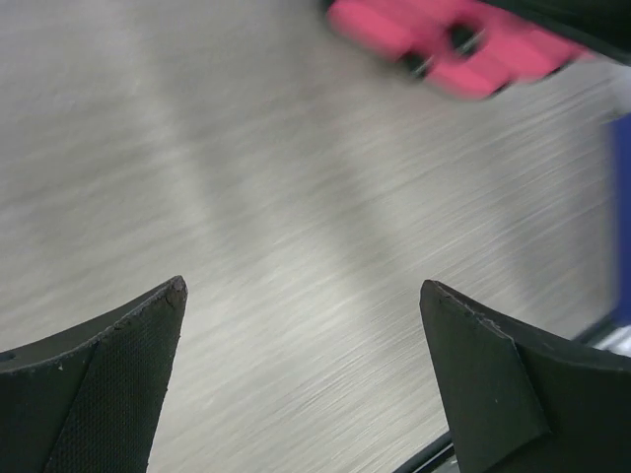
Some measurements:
I need to know which is nearer the camera, point (49,213) or point (251,279).
Point (49,213).
Which is closer: point (538,239), point (572,396)?
Point (572,396).
How far is point (572,396) to point (100,77)?
Roughly 34.6 cm.
If I drew a straight line from point (538,239) to point (74,353), how long would it be?
Roughly 52.2 cm.
Guess how far point (74,353) is from the lens.
Roughly 7.8 cm.
From the camera, how far is point (141,104)?
Roughly 30.4 cm.
